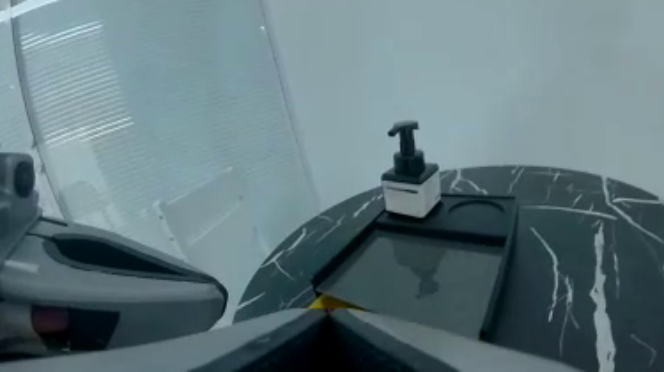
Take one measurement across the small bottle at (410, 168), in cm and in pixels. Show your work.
Actual size ≈ 14.0 cm
Opposite edges: (410, 121), (410, 217)
Size in pixels = 217 - 121 = 96 px
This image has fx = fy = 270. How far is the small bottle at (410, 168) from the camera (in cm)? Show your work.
Depth = focal length * actual size / size in pixels = 270 * 14.0 / 96 = 39.4 cm
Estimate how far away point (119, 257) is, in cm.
11.4
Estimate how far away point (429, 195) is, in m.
0.38
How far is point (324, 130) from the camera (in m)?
1.22
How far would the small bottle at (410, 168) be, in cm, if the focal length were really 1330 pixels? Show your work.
Depth = focal length * actual size / size in pixels = 1330 * 14.0 / 96 = 194.0 cm
